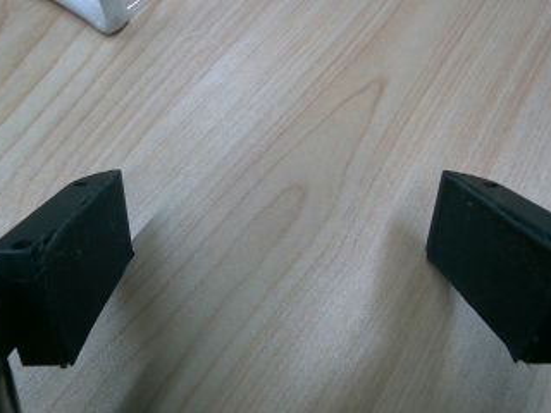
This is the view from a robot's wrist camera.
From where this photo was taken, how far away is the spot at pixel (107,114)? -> 11.8 cm
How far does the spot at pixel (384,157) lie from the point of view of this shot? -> 11.9 cm
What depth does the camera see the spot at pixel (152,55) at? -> 12.8 cm
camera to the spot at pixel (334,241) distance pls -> 10.7 cm
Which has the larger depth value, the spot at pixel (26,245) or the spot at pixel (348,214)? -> the spot at pixel (348,214)
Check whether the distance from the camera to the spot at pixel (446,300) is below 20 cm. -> yes
